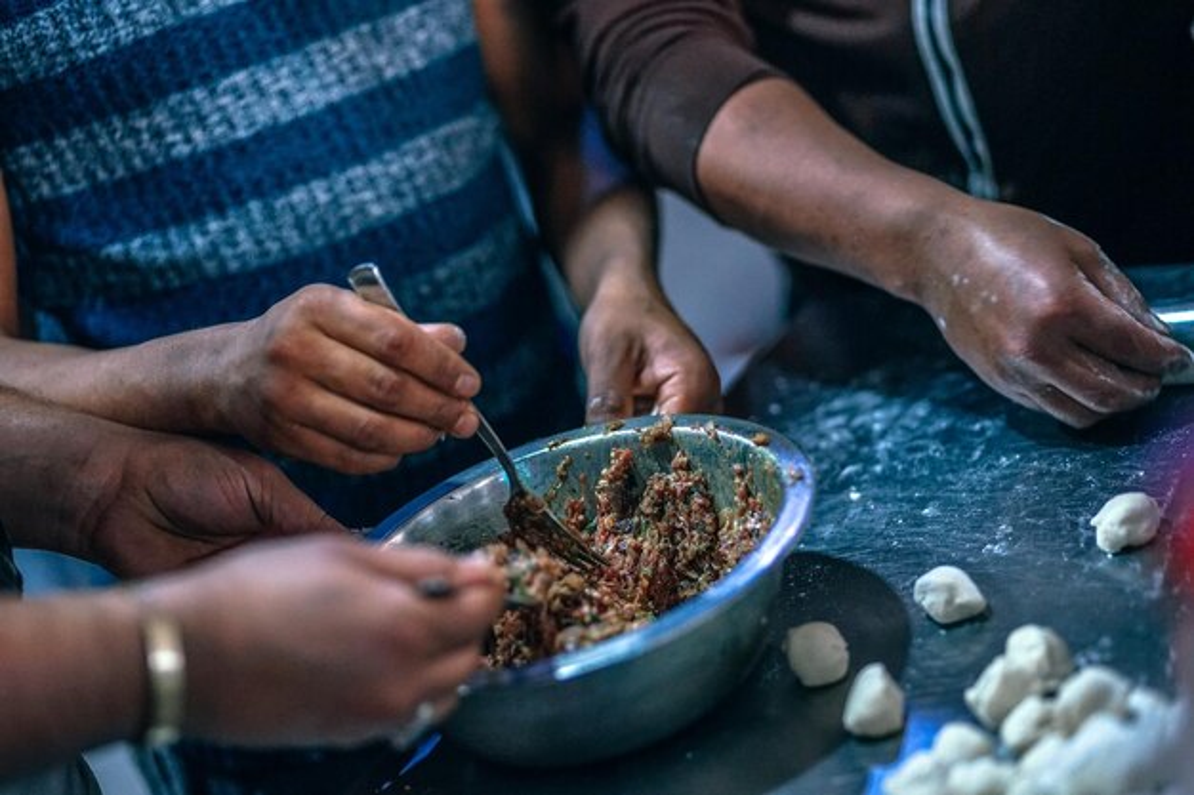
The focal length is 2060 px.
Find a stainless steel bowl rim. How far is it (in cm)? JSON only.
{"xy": [681, 612], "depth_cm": 97.5}
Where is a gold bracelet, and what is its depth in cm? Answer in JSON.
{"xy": [164, 679], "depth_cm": 82.8}
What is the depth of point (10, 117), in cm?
124.5
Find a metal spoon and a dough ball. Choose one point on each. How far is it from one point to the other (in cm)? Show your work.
Metal spoon: pixel (521, 496), depth: about 113.6 cm
Dough ball: pixel (874, 704), depth: about 97.6 cm
Difference in the image plane: about 19.6 cm
Depth difference = 113.6 - 97.6 = 16.0 cm
Straight-line distance = sqrt(difference in the image plane^2 + depth difference^2) = sqrt(19.6^2 + 16.0^2) = 25.3 cm
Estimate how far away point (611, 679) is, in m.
0.970
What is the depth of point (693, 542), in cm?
114.6
